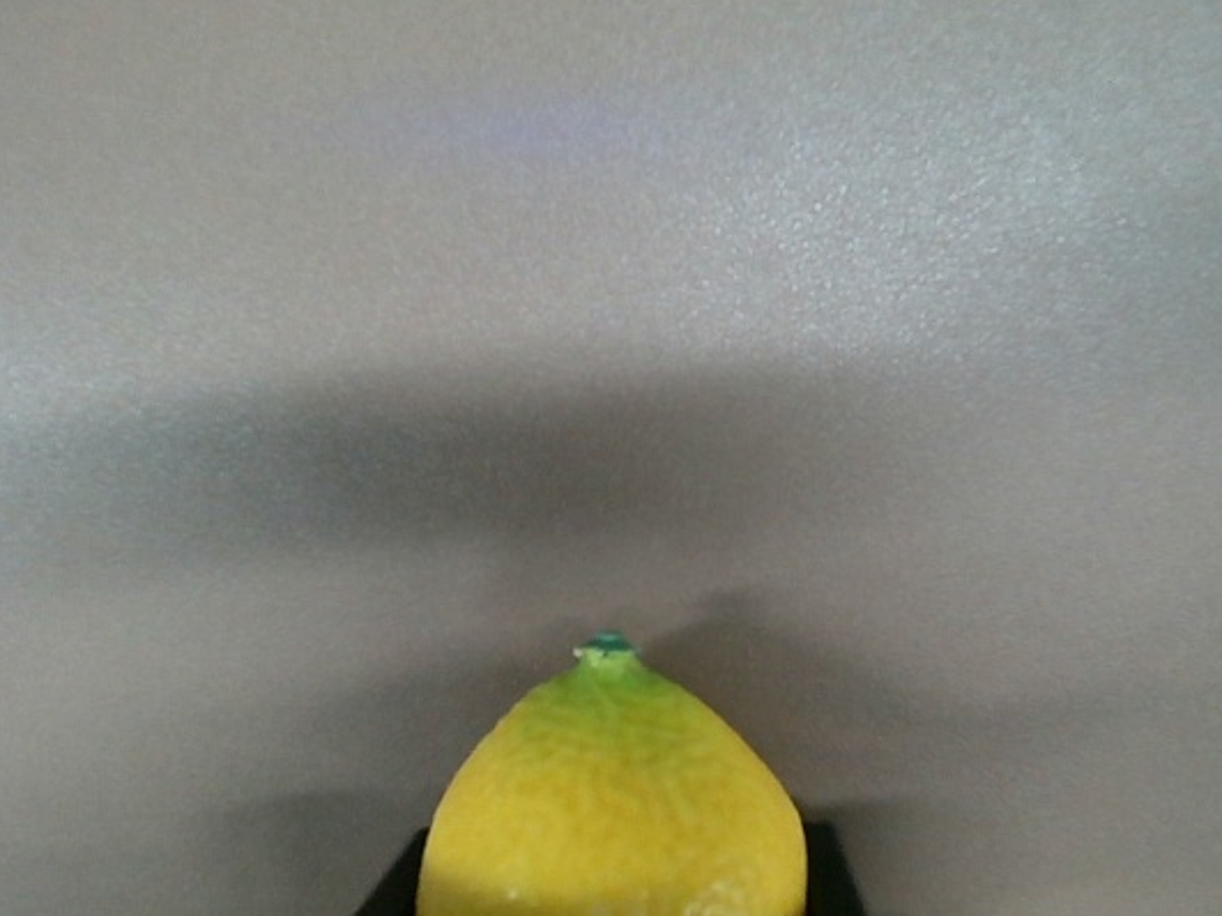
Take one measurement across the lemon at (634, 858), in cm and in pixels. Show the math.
Physical size ≈ 5.3 cm
Edge pixels: (424, 858), (804, 858)
Apparent size = 804 - 424 = 380 px
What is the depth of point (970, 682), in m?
0.155
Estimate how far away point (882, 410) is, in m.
0.145
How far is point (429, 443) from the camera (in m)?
0.149
